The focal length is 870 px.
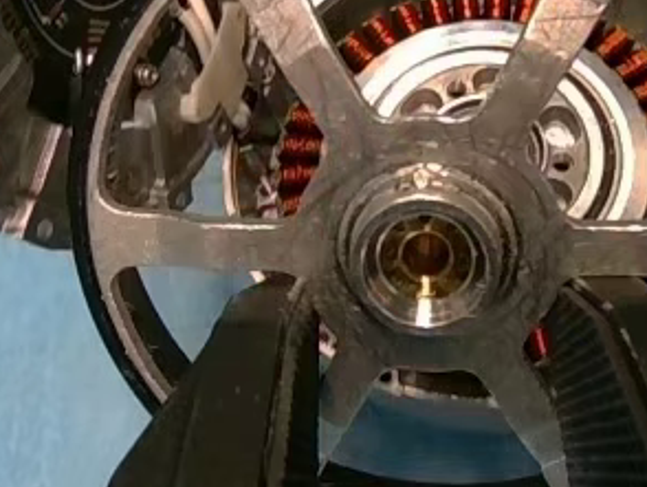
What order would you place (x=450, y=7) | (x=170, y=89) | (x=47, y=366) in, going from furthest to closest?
(x=47, y=366) > (x=450, y=7) > (x=170, y=89)

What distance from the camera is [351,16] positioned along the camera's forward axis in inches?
6.01

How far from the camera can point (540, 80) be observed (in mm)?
89

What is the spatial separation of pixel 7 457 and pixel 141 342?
9.7cm

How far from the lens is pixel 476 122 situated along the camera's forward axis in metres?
0.090

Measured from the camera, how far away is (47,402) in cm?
18.8

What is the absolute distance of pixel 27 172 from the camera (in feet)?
0.355

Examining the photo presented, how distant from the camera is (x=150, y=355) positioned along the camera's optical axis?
0.105m

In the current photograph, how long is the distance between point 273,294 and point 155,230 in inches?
0.80

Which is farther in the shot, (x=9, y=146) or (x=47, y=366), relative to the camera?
(x=47, y=366)

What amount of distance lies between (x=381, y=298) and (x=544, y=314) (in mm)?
17

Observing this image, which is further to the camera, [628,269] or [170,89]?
[170,89]

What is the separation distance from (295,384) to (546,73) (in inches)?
1.61

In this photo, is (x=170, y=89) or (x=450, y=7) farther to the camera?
(x=450, y=7)

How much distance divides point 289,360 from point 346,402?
0.021m

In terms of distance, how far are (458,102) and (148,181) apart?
5.6cm

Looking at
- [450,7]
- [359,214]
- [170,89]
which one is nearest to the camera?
[359,214]

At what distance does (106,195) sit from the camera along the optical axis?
10.0 centimetres

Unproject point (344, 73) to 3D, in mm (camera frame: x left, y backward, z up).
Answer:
(-2, -90, 18)

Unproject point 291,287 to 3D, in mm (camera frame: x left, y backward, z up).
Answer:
(3, -87, -4)

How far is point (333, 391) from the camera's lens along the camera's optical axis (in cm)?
9.7

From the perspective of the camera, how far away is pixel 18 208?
0.349 feet

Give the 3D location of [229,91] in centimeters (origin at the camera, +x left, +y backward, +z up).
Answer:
(1.5, -13.9, 2.4)
